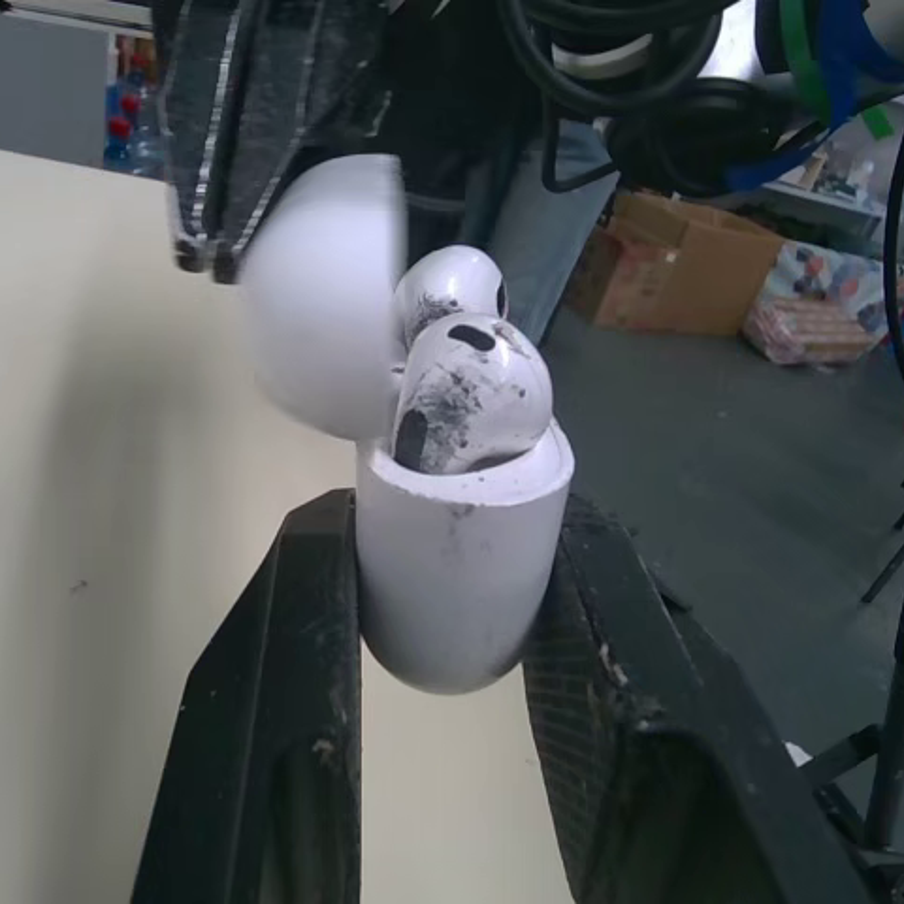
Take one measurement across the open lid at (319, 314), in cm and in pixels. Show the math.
Physical span ≈ 2.7 cm
Edges: (315, 426), (325, 163)
Span in the image = √((325 − 315)² + (426 − 163)²) = 263 px
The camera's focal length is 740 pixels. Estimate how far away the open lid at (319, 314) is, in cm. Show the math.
Distance = focal length × physical span / span in the image = 740 × 2.7 / 263 = 7.6 cm
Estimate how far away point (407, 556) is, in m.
0.066
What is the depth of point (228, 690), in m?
0.062
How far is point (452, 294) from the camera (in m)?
0.072
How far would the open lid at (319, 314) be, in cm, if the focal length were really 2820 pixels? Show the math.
Distance = focal length × physical span / span in the image = 2820 × 2.7 / 263 = 29.0 cm
